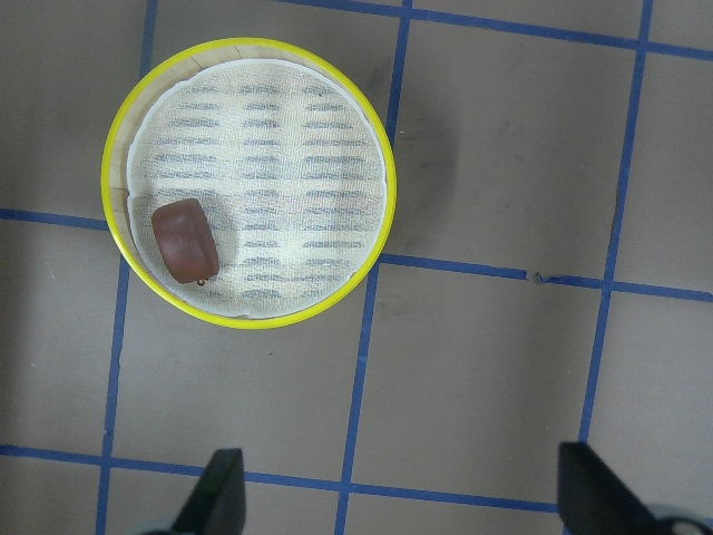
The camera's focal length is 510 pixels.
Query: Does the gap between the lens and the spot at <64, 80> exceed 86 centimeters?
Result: No.
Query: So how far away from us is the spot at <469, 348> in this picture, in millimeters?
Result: 523 millimeters.
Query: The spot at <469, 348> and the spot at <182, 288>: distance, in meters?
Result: 0.28 meters.
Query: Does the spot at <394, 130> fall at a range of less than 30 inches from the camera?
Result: Yes.
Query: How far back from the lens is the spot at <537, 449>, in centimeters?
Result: 53 centimeters.
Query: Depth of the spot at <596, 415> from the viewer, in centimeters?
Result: 53 centimeters.
